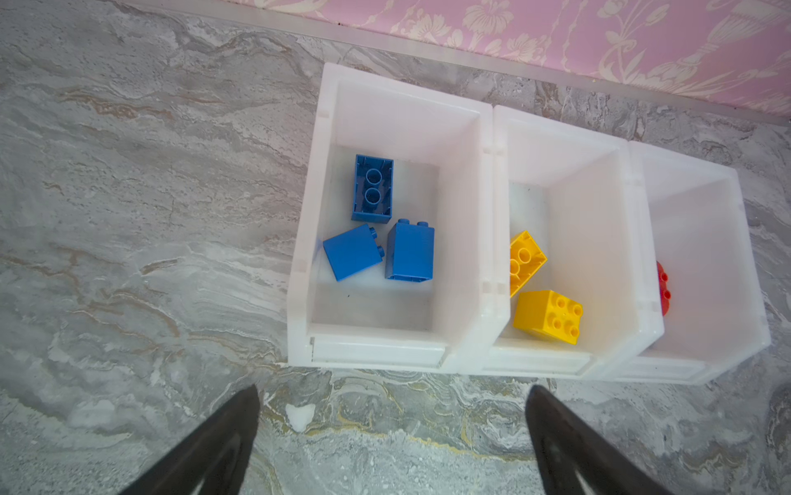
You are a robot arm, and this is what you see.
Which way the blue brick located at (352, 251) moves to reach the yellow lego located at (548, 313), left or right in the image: right.
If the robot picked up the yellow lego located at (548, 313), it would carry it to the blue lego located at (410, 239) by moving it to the left in the frame.
